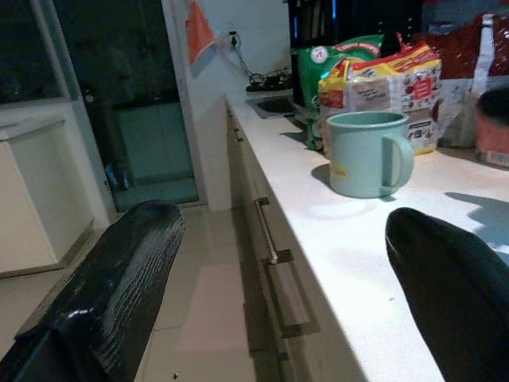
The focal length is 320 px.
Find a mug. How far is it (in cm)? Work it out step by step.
Position in the image: (371, 151)
Edges: (331, 156), (414, 152)
Apparent size = √((414 - 331)² + (156 - 152)²) = 83 px
Physical size ≈ 8.7 cm
Distance = focal length × physical size / apparent size = 320 × 8.7 / 83 = 33.5 cm
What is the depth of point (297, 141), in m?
0.61
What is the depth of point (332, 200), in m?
0.35
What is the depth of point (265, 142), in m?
0.63
